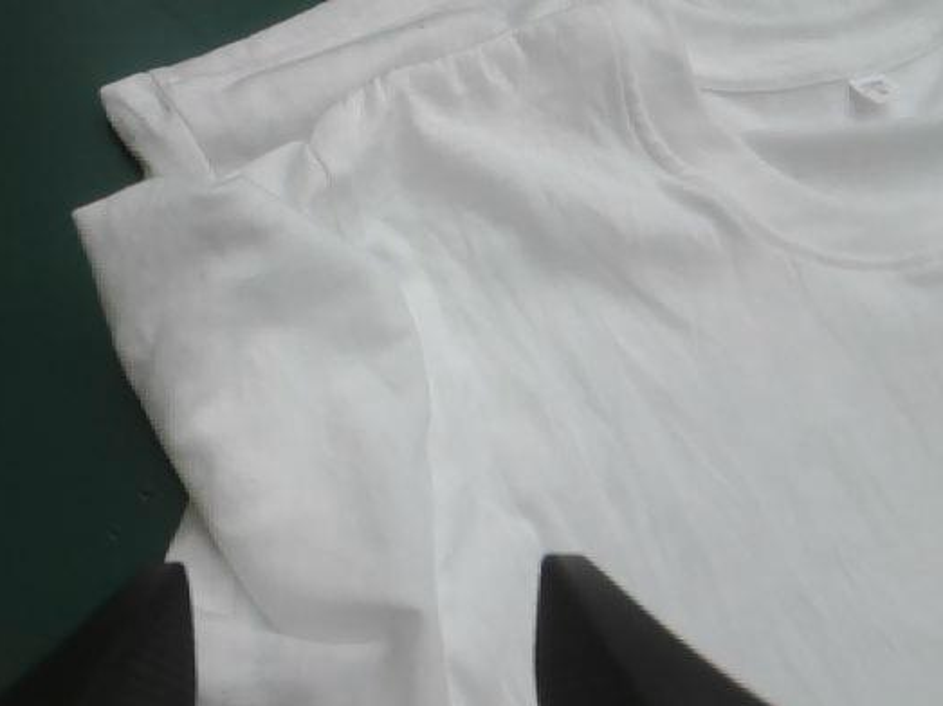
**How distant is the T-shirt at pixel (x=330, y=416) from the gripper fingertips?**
4.5 in

